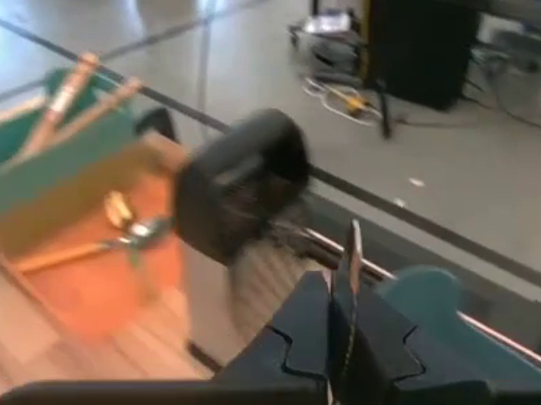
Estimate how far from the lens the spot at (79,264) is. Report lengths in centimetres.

53.6 centimetres

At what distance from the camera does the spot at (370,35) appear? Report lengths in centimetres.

233.0 centimetres

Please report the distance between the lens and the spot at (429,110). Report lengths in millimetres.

2456 millimetres

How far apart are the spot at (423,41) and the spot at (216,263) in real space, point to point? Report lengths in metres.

2.260 metres

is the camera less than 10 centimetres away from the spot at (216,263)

no

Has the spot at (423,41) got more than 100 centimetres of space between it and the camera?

yes

